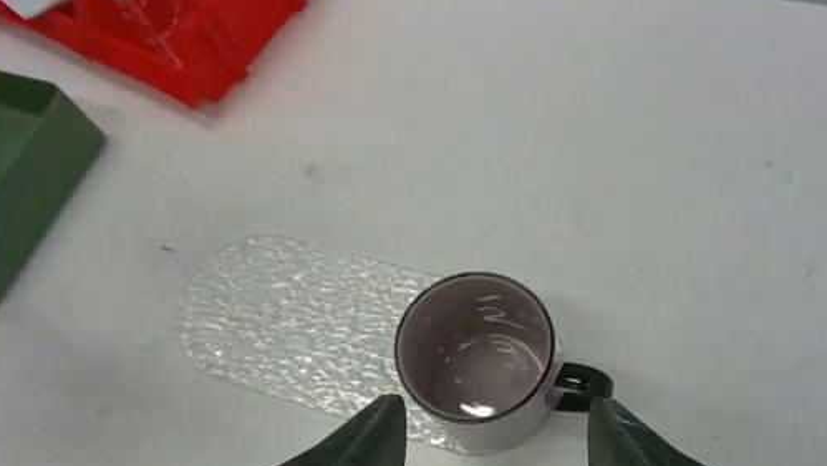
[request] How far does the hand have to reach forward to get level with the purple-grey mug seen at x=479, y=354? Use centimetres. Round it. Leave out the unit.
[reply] 19
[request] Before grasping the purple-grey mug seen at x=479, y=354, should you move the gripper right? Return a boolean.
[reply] false
